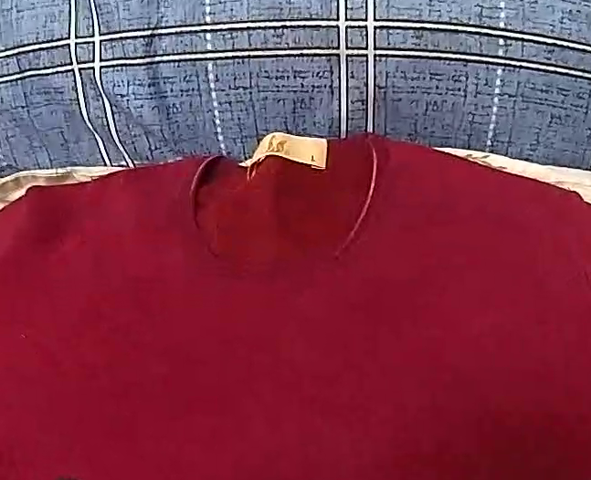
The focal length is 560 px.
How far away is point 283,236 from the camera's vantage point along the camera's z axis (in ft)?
0.86

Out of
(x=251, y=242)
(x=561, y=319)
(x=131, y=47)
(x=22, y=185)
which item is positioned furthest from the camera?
(x=22, y=185)

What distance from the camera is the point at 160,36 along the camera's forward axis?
29.3 centimetres

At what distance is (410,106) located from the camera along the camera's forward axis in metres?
0.30

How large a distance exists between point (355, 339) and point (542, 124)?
0.596 feet

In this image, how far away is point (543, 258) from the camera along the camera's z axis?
0.24 m

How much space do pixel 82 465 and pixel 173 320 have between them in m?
0.07

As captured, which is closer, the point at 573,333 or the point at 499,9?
the point at 573,333

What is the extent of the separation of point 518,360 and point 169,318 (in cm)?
14.2

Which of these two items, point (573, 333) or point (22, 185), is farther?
point (22, 185)

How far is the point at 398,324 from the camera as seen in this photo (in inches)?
8.58

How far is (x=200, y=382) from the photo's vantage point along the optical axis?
0.20 m

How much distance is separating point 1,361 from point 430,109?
253 mm

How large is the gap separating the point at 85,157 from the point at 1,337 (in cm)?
14.1

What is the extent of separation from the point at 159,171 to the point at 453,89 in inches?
6.78

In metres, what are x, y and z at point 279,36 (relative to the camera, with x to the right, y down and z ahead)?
(-0.009, -0.110, 0.290)

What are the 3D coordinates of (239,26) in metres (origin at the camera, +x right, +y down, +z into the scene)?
(-0.031, -0.116, 0.289)

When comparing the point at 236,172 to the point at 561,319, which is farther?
the point at 236,172

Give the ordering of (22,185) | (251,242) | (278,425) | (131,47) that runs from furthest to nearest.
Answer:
(22,185) > (131,47) > (251,242) > (278,425)

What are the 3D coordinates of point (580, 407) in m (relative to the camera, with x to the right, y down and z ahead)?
(0.104, 0.059, 0.180)

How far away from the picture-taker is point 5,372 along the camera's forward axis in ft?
0.70

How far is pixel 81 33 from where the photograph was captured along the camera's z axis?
29.4cm

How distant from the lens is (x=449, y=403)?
7.43 inches
